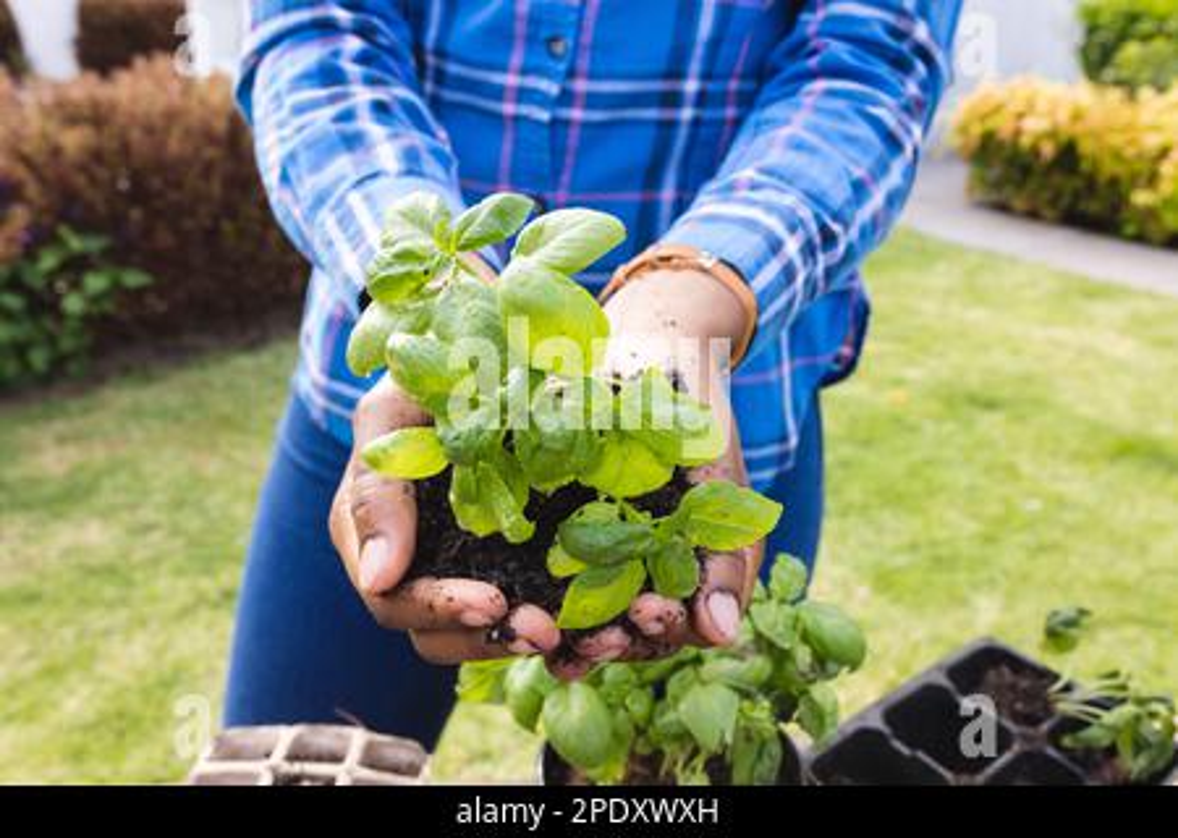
Give the 3D distance separating the blue trousers @ (331, 619) and the shirt cuff @ (755, 255). In metres, please.
Answer: It comes to 0.437 m.
Relative to the camera, is the blue trousers nearer than the shirt cuff @ (755, 255)? Answer yes or no.
Answer: no
Determine the distance from point (585, 22) to point (768, 263). In metres, please.
Answer: Roughly 0.231 m in a straight line.
Measure point (629, 307) to point (527, 619), straight line. In metres, please.
Answer: About 0.204 m, straight-line.
How far from the camera would you say point (527, 619) is (metres)?
Answer: 0.991 m.
Depth of point (585, 22) from the viewer (metres)?
Answer: Roughly 1.270 m from the viewpoint.
